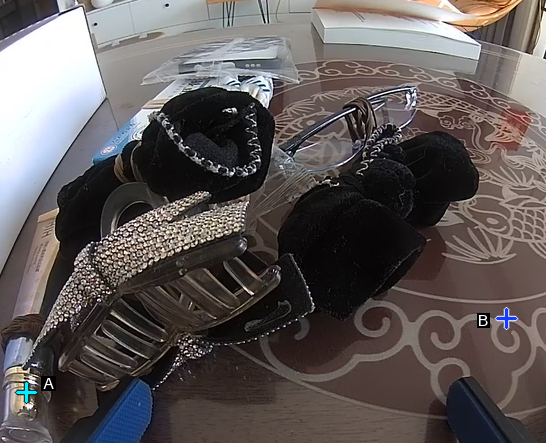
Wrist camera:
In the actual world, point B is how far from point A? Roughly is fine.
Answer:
Roughly 19 cm in a straight line.
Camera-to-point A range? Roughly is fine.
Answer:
9 cm from the camera.
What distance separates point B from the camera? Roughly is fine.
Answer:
Close to 12 cm.
